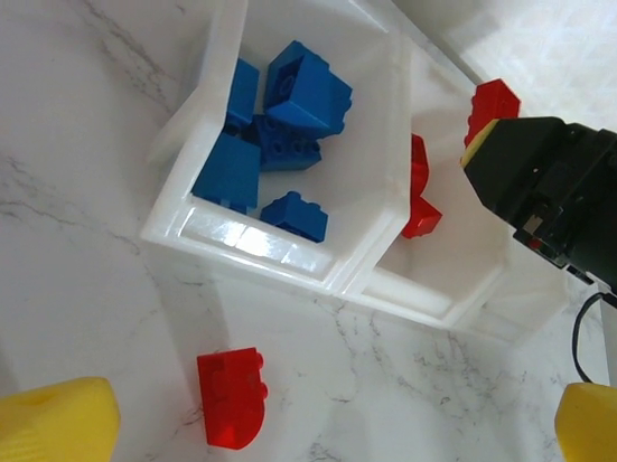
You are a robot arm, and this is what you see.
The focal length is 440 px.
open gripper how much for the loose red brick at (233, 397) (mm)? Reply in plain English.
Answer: To fit around the loose red brick at (233, 397), the fingers should spread 36 mm.
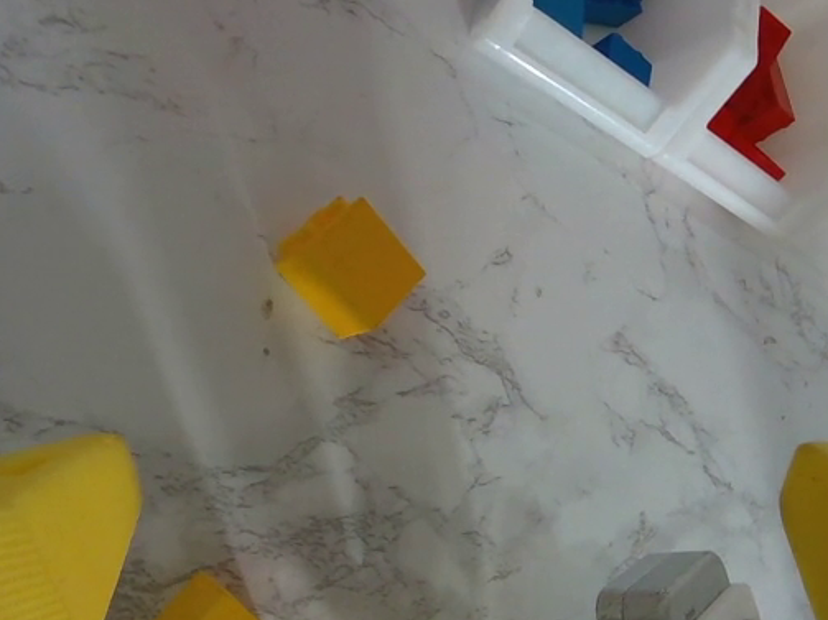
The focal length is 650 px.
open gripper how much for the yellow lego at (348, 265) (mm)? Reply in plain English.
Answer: To fit around the yellow lego at (348, 265), the fingers should spread 42 mm.
